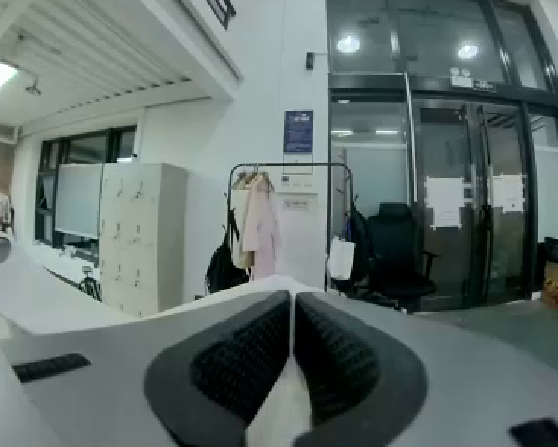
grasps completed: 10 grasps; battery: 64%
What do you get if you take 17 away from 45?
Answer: 28
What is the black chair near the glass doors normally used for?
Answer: It is normally used for sitting on, for example while working at a desk.
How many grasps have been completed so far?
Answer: 10 grasps
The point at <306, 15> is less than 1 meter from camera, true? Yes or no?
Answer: no
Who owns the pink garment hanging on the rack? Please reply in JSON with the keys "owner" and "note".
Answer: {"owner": null, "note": "The photo can't show who owns the pink garment."}
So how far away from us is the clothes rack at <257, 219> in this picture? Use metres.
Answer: 1.72
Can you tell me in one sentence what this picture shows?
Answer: It is a wide-angle view past a pair of dark gripper fingers into a white-walled indoor space with lockers, a rack of hanging clothes, an office chair and glass doors.
